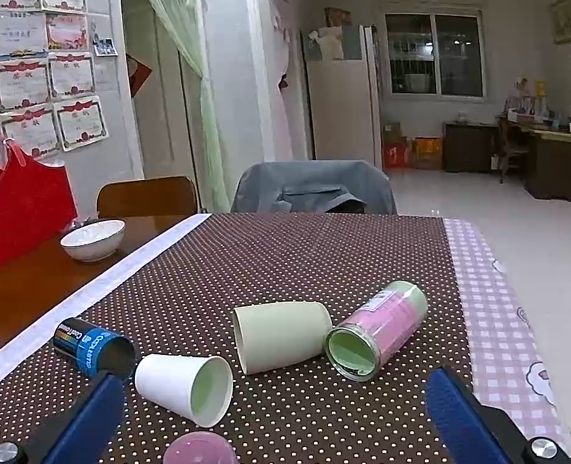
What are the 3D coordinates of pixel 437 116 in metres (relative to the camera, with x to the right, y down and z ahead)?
(2.051, -1.591, 4.683)

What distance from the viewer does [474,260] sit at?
0.634 m

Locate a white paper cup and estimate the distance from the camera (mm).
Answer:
(187, 387), 311 mm

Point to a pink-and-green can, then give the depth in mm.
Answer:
(374, 331), 375 mm

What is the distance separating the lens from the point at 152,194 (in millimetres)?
1275

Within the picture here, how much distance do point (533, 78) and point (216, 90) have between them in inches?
167.86

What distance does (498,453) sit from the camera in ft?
0.209

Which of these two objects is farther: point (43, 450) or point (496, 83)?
point (496, 83)

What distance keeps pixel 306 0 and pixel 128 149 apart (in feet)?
11.375

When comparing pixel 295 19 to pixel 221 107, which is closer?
pixel 221 107

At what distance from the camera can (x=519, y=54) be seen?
3.961m

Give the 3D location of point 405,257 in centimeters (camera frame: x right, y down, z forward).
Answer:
(22.0, 4.5, 67.2)

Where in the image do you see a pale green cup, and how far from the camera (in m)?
(280, 333), 0.394 m

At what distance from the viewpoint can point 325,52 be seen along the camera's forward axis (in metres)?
3.654

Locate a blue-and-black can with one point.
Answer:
(95, 347)

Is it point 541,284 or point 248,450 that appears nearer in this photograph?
point 248,450

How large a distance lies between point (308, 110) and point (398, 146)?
4.703 feet

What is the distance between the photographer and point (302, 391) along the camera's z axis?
0.381 m

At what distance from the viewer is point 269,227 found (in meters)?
0.874

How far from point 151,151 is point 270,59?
107.5 cm

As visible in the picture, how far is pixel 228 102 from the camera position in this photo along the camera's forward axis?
2491 millimetres
